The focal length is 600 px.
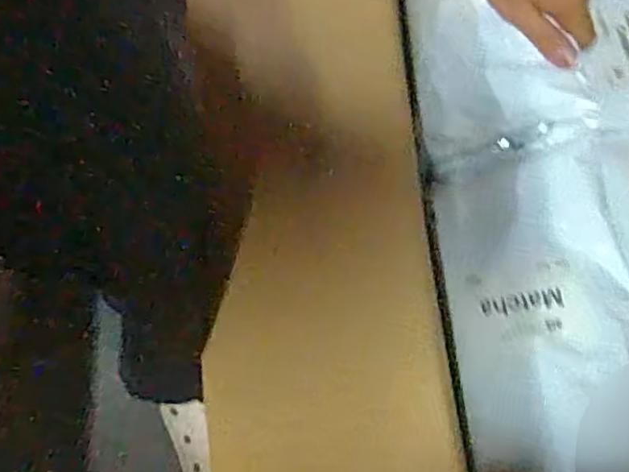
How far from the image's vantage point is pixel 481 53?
0.451m

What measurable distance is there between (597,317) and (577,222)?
0.229ft

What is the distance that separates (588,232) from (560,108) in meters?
0.097

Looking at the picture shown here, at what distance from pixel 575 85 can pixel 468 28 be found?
99mm

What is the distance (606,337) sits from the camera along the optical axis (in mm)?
384

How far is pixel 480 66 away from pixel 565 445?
0.925 feet

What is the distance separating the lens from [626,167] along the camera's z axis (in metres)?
0.454

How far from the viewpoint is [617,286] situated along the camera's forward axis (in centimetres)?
39.7

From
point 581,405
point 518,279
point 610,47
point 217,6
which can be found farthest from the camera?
point 217,6

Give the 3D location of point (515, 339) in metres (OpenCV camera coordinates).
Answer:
(0.138, 0.072, 0.400)

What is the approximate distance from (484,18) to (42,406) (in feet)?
1.820

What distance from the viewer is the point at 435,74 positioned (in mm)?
488

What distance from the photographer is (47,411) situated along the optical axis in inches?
26.29

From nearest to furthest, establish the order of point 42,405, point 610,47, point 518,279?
1. point 518,279
2. point 610,47
3. point 42,405

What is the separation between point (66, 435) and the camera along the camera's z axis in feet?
2.190

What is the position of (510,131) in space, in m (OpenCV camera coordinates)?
(0.155, -0.082, 0.454)

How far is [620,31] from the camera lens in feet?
1.570

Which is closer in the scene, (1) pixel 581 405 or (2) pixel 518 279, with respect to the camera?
(1) pixel 581 405

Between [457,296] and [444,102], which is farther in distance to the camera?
[444,102]

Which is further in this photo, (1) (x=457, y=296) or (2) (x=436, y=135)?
(2) (x=436, y=135)

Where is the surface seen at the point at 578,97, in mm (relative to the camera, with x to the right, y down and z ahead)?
(197, -104, 418)

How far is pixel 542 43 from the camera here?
1.413 feet

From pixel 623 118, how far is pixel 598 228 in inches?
4.81
